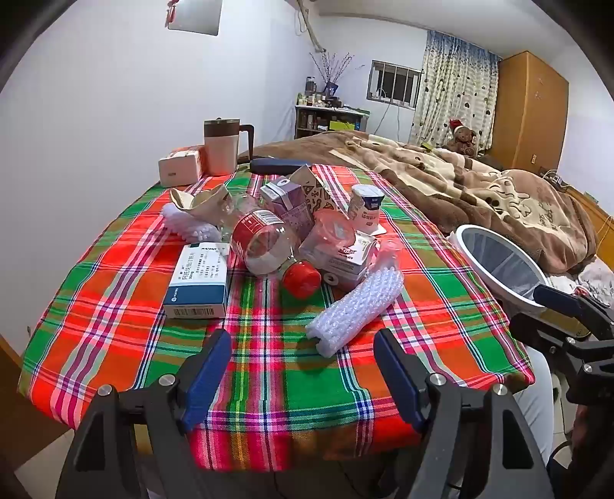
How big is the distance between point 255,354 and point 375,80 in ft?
9.727

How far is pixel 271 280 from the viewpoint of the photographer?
23.9cm

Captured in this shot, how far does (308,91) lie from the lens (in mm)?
2076

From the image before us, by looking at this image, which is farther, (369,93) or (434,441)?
(369,93)

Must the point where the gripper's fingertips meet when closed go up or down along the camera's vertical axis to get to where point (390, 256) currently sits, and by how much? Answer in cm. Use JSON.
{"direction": "up", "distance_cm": 5.0}

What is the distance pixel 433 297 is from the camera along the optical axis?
0.238 metres

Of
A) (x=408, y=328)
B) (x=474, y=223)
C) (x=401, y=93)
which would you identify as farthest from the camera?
(x=401, y=93)

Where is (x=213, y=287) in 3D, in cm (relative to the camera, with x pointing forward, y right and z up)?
(19.6, -7.9, -1.6)

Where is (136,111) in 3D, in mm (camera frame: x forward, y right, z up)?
(661, -737, 695)

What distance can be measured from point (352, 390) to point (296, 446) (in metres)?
0.058

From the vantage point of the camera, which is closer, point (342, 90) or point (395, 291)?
point (395, 291)

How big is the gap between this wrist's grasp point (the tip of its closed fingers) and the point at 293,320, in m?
0.073

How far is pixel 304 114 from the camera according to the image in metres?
2.125

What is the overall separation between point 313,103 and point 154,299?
101.55 inches

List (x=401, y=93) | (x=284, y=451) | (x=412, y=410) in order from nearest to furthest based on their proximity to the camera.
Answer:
(x=412, y=410), (x=284, y=451), (x=401, y=93)

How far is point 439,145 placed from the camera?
2.058 meters

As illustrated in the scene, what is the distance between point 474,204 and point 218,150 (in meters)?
0.932

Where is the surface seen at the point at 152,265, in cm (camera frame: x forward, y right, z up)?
(23.8, -17.9, 0.5)

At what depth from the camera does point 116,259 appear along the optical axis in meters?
0.236

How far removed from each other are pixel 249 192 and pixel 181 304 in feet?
0.965

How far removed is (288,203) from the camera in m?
0.248

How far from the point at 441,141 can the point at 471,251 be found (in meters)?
2.410

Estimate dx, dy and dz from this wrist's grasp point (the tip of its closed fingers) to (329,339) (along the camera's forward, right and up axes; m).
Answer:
(0.029, 0.018, -0.014)

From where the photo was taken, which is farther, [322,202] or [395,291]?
[322,202]

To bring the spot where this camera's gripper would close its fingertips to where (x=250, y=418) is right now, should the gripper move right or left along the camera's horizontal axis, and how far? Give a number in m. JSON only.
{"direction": "left", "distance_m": 0.032}

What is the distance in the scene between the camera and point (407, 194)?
61.3 cm

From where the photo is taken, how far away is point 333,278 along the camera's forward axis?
232 millimetres
